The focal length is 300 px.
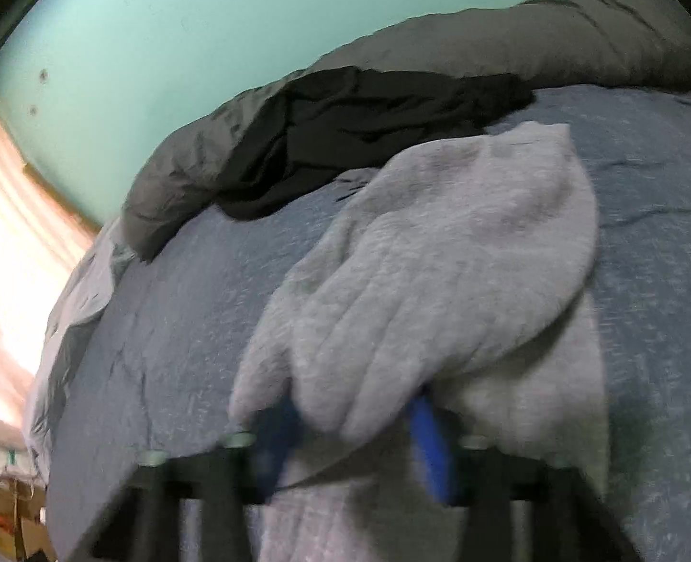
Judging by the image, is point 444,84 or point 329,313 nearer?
point 329,313

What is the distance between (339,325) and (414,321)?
0.03 metres

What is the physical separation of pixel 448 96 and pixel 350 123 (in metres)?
0.14

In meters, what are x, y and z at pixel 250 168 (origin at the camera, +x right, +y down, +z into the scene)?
(-0.156, -0.187, 0.443)

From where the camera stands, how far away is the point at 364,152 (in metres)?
0.37

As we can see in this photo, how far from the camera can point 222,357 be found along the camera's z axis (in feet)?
0.94

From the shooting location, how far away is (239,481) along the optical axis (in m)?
0.06

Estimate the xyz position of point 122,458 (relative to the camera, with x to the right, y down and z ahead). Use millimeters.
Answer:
(-338, 248, 283)

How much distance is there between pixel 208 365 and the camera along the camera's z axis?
0.955ft

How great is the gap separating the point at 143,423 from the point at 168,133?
833 mm

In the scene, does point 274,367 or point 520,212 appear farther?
point 520,212

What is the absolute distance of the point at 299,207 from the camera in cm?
39.3

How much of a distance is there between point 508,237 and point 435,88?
31.9cm

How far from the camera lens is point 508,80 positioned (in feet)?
1.04

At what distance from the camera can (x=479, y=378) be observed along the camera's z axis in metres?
0.14

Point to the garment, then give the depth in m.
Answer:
(452, 269), 0.125 m

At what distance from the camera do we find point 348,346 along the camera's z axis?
107mm

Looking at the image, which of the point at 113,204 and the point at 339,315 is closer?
the point at 339,315
